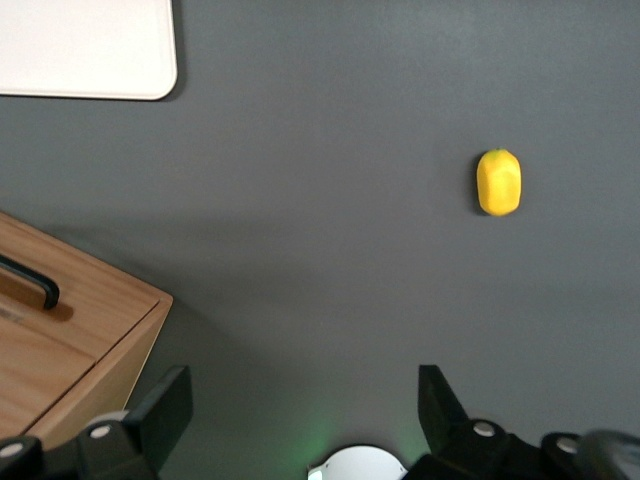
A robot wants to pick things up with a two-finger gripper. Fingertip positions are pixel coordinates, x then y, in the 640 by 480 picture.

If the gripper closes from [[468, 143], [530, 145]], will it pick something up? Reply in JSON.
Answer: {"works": false, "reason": "slips"}

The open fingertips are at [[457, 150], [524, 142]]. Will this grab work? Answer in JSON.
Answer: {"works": false, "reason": "slips"}

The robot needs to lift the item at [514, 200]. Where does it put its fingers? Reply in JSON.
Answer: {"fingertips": [[461, 189], [526, 175]]}

